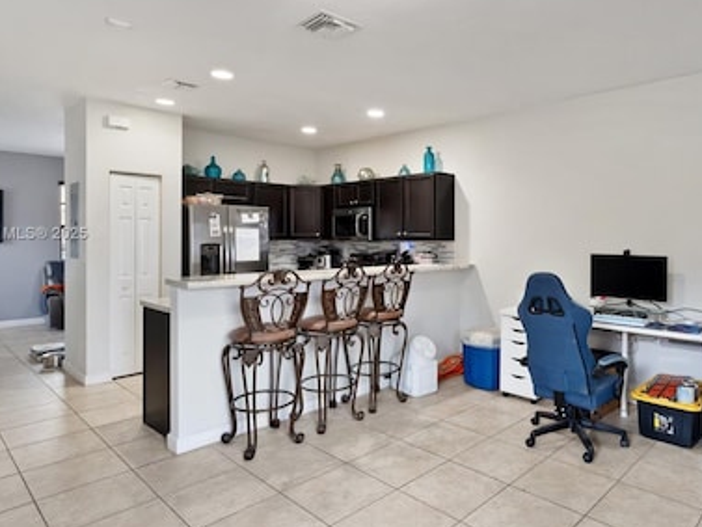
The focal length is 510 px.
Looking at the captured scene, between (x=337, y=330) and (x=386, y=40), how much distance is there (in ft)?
6.72

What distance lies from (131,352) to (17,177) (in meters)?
4.65

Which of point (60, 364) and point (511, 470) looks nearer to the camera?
point (511, 470)

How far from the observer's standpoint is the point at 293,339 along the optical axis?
3691mm

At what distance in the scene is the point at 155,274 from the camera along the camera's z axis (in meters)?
5.60

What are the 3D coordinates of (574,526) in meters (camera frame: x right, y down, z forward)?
(1.10, 1.27, 2.39)

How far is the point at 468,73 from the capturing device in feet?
12.2

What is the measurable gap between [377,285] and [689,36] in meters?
2.84

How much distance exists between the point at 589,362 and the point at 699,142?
76.9 inches

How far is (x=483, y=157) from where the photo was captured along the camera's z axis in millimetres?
5109

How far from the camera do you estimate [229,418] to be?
3.84 meters

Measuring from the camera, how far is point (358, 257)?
661cm

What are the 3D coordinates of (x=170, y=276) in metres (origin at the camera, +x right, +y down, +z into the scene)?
(-1.75, 0.11, 5.64)

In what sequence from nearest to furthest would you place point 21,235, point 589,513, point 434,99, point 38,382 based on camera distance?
point 589,513
point 434,99
point 38,382
point 21,235

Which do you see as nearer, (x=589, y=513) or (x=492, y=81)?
(x=589, y=513)

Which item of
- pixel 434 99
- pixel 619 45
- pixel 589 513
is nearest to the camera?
pixel 589 513

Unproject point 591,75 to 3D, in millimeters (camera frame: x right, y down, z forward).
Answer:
(1859, -1457, 3584)

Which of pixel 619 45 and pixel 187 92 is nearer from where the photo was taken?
pixel 619 45

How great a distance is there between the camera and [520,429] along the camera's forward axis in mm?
3601

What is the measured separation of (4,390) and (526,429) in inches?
183

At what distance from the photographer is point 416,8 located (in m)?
2.68

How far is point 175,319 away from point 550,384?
248 cm

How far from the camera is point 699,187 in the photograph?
3425 mm
